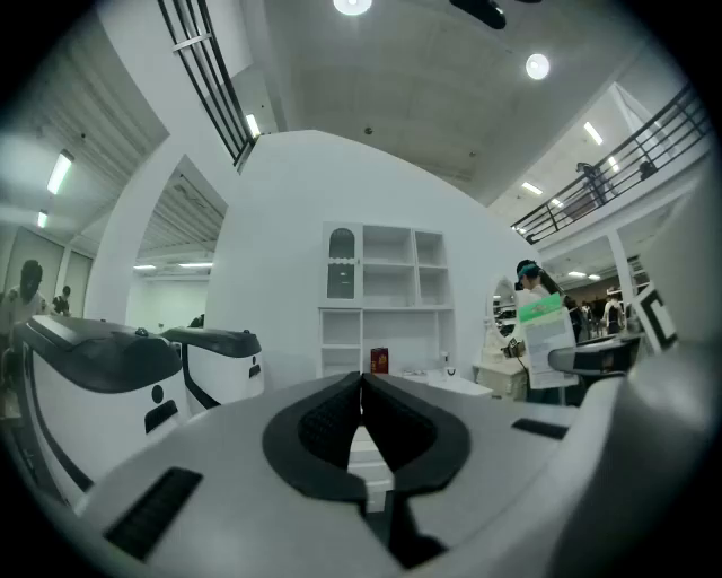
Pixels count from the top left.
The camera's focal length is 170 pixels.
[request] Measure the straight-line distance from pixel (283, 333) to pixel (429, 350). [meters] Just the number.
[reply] 1.25
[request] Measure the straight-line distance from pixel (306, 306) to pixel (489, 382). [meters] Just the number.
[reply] 1.70
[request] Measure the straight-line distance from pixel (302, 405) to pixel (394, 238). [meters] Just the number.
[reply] 1.52
